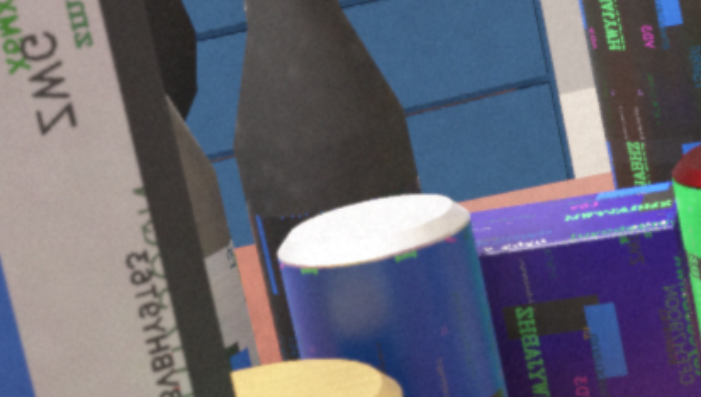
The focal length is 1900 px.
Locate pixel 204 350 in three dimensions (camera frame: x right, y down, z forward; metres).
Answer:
(-0.029, 0.031, 0.386)

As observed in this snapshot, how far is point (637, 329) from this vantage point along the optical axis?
679 millimetres

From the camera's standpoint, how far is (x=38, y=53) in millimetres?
366

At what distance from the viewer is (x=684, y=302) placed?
2.205 ft

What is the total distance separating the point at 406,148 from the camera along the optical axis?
64.2cm

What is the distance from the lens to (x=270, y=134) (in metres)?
0.63

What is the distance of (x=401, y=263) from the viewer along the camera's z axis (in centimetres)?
49.1

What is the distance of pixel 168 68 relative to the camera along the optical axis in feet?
2.19

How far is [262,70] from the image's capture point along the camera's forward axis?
63.1 centimetres

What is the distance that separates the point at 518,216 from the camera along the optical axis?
2.388 ft
